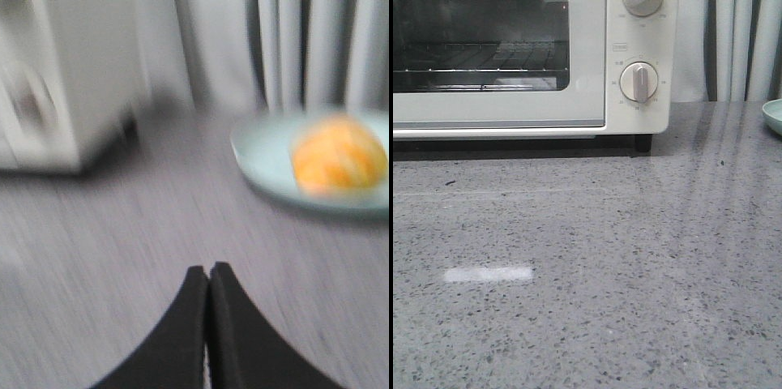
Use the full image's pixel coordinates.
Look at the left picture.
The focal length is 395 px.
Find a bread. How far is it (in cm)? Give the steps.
Location: (339, 157)
Endpoints: (292, 162), (382, 146)
Span in the image = √((382 − 292)² + (162 − 146)²) = 91 px
Real span ≈ 7.7 cm
Depth = focal length × real span ÷ span in the image = 395 × 7.7 ÷ 91 = 33.4 cm
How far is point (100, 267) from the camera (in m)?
0.279
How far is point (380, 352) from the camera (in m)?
0.205
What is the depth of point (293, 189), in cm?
31.1
